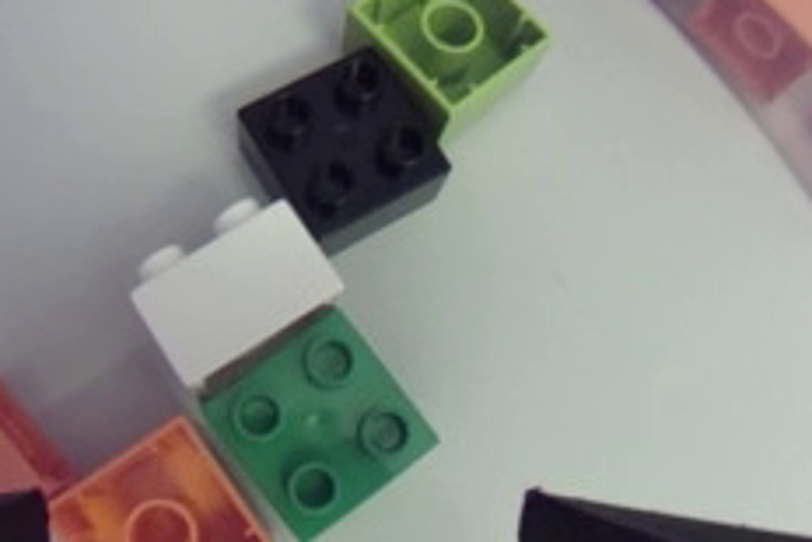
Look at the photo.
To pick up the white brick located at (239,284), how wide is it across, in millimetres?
about 19 millimeters
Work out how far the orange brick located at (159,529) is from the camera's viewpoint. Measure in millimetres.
about 138 millimeters
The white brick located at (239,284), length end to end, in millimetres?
about 32 millimeters
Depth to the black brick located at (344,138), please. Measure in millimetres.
about 153 millimeters
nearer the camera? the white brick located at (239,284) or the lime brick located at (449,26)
the white brick
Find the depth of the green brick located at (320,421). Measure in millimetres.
about 141 millimeters
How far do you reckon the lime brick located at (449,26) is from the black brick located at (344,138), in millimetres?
about 38 millimeters
